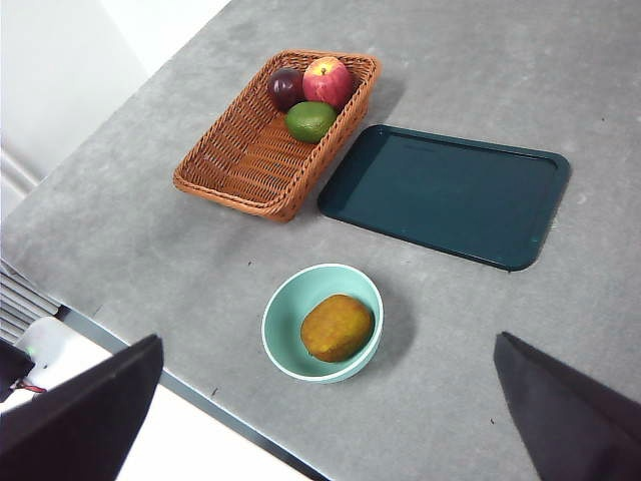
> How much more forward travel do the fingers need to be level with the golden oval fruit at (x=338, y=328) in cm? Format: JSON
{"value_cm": 26.7}
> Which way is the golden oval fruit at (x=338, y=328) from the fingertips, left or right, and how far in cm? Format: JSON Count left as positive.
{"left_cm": -0.9}
